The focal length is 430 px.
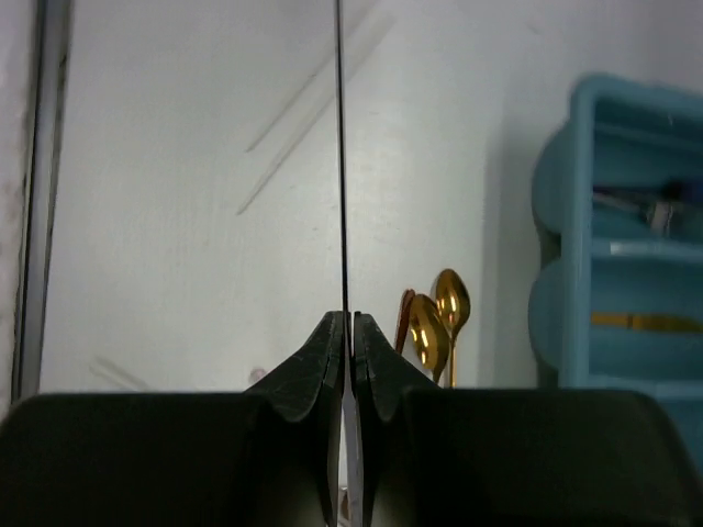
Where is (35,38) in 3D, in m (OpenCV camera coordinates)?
(-0.230, -0.164, 0.316)

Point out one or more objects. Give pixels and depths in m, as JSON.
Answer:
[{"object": "thin utensil", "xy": [342, 166], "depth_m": 0.375}]

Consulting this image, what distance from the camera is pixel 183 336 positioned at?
0.331 m

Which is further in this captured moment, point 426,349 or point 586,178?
point 426,349

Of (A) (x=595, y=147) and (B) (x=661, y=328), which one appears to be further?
(B) (x=661, y=328)

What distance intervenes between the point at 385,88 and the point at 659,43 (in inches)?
13.54

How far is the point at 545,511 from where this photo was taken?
28mm

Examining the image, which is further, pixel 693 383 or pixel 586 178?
pixel 693 383

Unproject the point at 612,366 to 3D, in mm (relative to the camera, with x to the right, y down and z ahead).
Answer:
(252, 99, 407)

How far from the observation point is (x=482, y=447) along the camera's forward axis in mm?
31

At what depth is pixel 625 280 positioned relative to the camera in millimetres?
431

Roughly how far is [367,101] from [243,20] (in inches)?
4.86

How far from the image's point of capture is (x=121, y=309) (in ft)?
1.051

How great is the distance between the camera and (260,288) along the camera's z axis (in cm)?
34.9

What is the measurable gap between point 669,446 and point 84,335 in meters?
0.357

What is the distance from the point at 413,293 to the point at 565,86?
27.6 cm

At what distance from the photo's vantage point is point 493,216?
0.412m

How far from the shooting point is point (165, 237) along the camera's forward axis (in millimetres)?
332
